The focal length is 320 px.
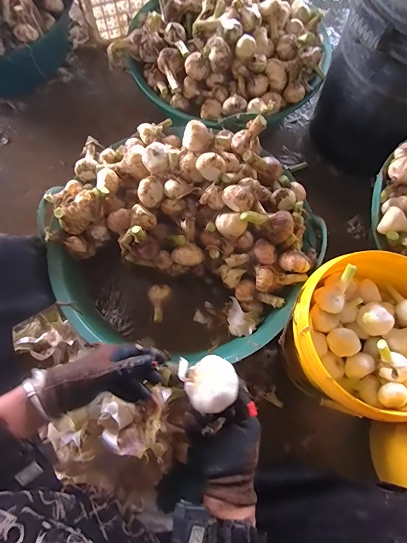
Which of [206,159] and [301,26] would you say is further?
[301,26]

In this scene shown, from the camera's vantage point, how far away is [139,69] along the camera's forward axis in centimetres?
84.7

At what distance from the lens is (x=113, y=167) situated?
0.663 meters

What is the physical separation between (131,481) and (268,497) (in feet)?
0.938

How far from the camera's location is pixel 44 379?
14.28 inches

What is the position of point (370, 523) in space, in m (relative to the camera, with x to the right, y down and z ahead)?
(0.184, 0.279, 0.358)

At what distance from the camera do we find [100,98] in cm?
102.0

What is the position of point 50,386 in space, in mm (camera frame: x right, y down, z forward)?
(-168, 127, 356)

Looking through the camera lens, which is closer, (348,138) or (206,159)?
(206,159)

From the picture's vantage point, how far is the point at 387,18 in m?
0.583

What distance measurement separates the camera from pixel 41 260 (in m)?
0.627

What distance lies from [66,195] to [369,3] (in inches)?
26.81

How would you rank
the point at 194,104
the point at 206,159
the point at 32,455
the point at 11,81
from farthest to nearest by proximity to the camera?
the point at 11,81, the point at 194,104, the point at 206,159, the point at 32,455

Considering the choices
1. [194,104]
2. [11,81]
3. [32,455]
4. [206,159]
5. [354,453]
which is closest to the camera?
[32,455]

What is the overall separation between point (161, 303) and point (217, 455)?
354 mm

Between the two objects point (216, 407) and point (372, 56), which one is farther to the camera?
point (372, 56)

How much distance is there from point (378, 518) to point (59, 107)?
1.211m

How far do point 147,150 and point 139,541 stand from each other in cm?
60.5

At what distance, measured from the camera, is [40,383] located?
0.361m

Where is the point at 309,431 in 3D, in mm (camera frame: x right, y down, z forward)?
(228, 345, 697)

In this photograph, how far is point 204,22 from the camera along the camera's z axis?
76.9 cm

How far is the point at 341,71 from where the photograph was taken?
75.3cm

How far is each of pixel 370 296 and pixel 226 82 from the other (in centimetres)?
58.4
